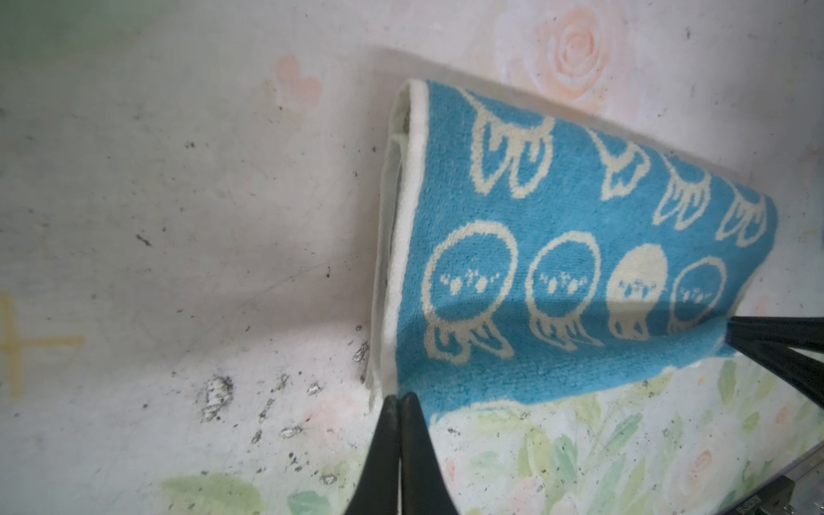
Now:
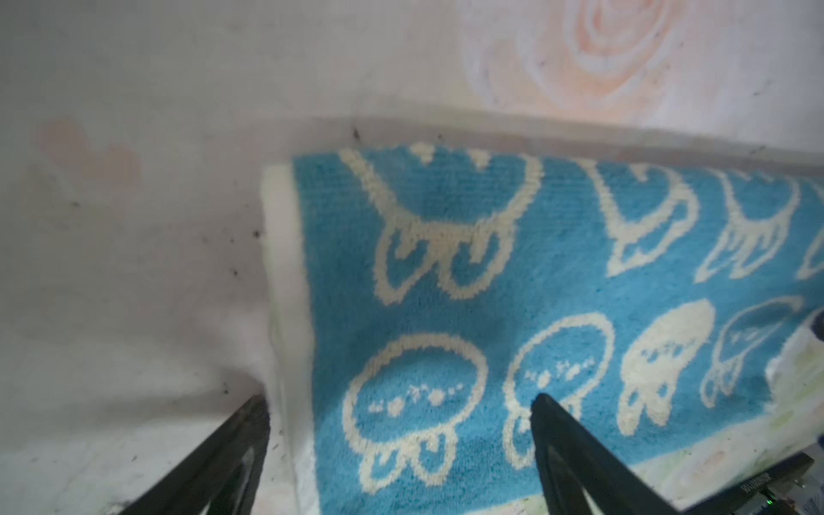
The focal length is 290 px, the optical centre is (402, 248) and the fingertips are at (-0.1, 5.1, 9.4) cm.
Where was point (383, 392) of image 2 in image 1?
[452, 267]
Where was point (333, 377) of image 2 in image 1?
[425, 238]
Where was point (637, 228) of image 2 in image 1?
[617, 161]
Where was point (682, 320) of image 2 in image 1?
[644, 261]
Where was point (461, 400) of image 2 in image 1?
[496, 289]
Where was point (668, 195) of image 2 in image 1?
[628, 145]
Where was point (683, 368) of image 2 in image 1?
[650, 312]
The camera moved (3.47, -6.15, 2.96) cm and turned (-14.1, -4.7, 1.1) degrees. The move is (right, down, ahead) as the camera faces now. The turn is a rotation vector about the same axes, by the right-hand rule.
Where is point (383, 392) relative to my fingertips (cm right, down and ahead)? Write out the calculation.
Match in image 1: (452, 267)
Lens distortion: small
With the camera's turn undone = (452, 267) rotated by (14.1, 4.7, -1.1) degrees = (478, 193)
Shift in y = 193 - 392 = -199 px
Pixels from centre = 193 - 248 = -55 px
Depth = (focal length · move down - pixels from centre · move ahead) / shift = (290 · (-6.15) - (-55) · 2.96) / (-199) = (-1783.5 - (-162.8)) / (-199) = -1620.7 / (-199) = 8.1 cm
Right of the camera ≈ -0.5 cm
Down from the camera ≈ 3.8 cm
From the fingertips = (right, down, depth) - fingertips = (-0.5, 3.8, 8.1) - (-0.1, 5.1, 9.4) = (-0.4, -1.3, -1.3) cm
If I closed now, would that point be between the fingertips? maybe
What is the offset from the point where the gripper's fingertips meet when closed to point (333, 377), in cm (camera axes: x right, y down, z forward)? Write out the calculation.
Match in image 1: (425, 238)
Lens distortion: small
With the camera's turn undone = (425, 238) rotated by (14.1, 4.7, -1.1) degrees = (450, 163)
Shift in y = 163 - 377 = -214 px
Pixels from centre = 163 - 248 = -85 px
Depth = (focal length · move down - pixels from centre · move ahead) / shift = (290 · (-6.15) - (-85) · 2.96) / (-214) = (-1783.5 - (-251.6)) / (-214) = -1531.9 / (-214) = 7.2 cm
Right of the camera ≈ -1.7 cm
Down from the camera ≈ 3.0 cm
From the fingertips = (right, down, depth) - fingertips = (-1.7, 3.0, 7.2) - (-0.1, 5.1, 9.4) = (-1.6, -2.1, -2.2) cm
If I closed now, would that point be between the fingertips? no
